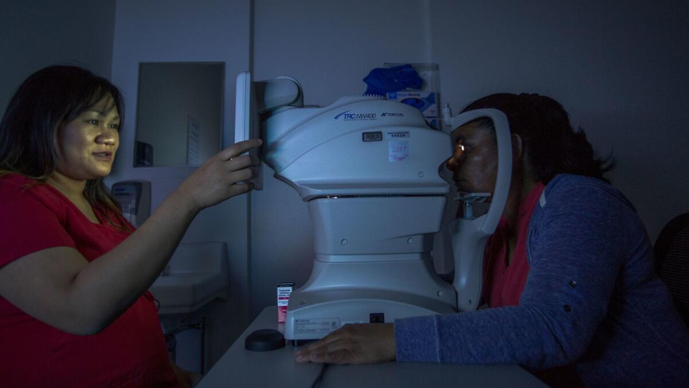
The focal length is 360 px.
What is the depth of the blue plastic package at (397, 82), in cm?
175.9
